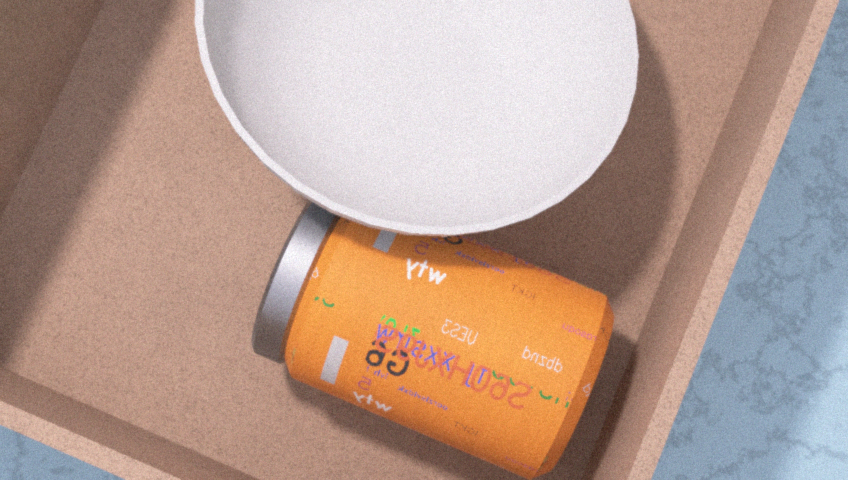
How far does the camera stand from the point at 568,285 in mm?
512

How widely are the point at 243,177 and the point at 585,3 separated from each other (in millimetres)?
171

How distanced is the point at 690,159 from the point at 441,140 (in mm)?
120

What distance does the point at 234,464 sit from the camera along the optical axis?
1.842 feet

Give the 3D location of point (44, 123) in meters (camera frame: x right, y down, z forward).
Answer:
(-0.173, -0.053, 0.581)

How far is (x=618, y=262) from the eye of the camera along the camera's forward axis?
1.881 feet

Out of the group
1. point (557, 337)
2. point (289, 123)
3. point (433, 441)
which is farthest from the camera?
point (433, 441)

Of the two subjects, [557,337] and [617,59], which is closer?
[557,337]

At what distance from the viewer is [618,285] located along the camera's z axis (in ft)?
1.877

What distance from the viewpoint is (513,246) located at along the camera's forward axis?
575mm

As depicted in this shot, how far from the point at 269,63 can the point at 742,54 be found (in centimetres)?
21.8

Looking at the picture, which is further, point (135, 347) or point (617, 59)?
point (135, 347)

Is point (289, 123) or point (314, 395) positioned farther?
point (314, 395)

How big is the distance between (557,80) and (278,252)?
146 millimetres

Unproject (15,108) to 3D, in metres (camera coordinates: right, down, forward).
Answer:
(-0.174, -0.056, 0.543)

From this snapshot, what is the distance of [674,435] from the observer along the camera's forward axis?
56.6 centimetres

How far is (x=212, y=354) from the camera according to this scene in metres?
0.568

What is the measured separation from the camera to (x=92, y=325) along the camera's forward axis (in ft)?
1.870

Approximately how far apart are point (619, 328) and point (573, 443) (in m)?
0.055

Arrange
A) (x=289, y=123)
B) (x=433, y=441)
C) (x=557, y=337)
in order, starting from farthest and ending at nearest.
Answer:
1. (x=433, y=441)
2. (x=289, y=123)
3. (x=557, y=337)

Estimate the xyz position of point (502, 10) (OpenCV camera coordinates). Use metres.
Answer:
(0.035, -0.102, 0.565)

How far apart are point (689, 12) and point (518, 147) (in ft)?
0.381

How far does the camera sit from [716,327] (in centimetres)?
57.2
